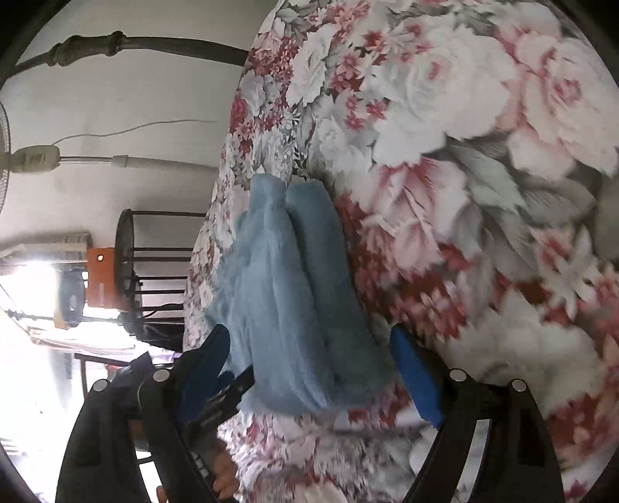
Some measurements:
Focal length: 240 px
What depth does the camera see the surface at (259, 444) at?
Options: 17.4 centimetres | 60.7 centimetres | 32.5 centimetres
32.5 centimetres
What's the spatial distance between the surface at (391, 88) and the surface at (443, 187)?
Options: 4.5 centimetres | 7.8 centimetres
7.8 centimetres
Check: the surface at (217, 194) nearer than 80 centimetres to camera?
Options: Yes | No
Yes
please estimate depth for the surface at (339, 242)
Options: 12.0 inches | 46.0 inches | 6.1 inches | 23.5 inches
6.1 inches
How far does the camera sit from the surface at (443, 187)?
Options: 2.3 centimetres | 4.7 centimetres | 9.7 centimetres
9.7 centimetres
